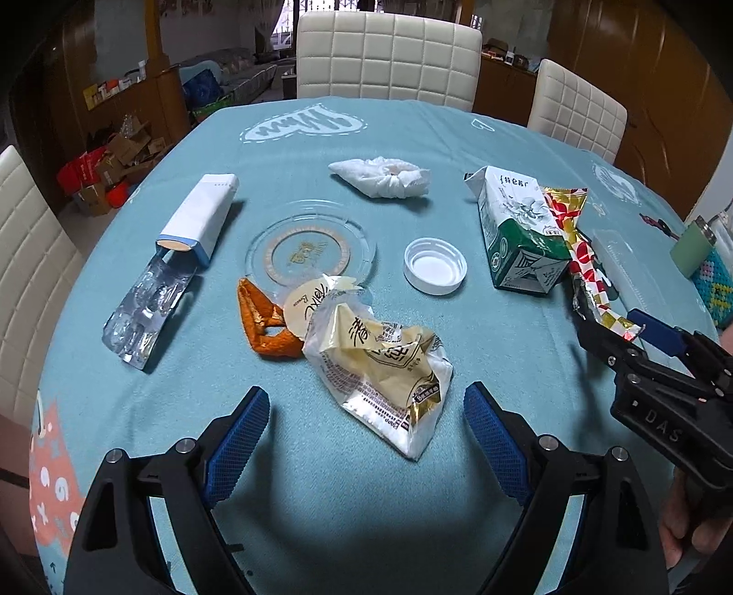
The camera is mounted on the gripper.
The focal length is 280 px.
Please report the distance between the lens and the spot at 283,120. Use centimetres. 32.1 centimeters
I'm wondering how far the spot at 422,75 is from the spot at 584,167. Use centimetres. 38.1 centimeters
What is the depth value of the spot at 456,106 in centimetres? 48.4 centimeters
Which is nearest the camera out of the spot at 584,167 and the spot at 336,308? The spot at 336,308
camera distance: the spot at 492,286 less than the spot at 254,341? No
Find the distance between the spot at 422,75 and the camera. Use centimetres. 43.6 centimeters
